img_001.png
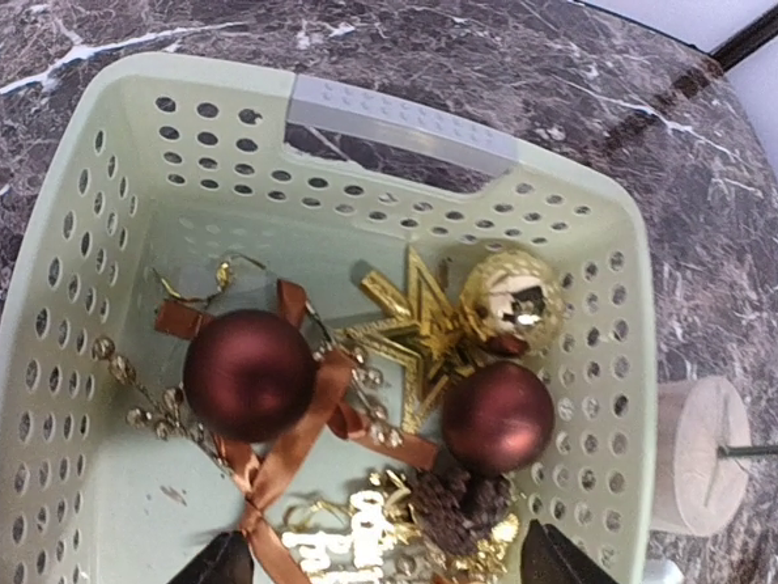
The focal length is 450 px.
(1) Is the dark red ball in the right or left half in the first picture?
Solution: left
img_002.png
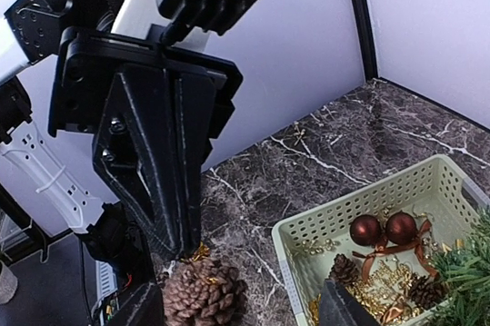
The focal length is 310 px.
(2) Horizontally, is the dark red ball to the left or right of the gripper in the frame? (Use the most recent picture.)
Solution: right
